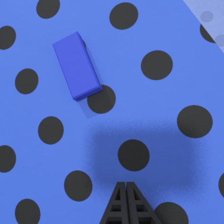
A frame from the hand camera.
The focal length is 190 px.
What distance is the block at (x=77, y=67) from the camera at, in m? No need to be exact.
About 0.15 metres from the camera.
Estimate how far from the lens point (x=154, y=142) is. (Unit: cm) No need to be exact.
Depth: 14 centimetres.
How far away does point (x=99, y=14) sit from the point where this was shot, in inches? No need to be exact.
That's 6 inches.
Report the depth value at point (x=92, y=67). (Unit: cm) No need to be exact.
About 15 centimetres.
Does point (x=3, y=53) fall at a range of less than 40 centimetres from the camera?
Yes
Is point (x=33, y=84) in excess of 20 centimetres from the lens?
No
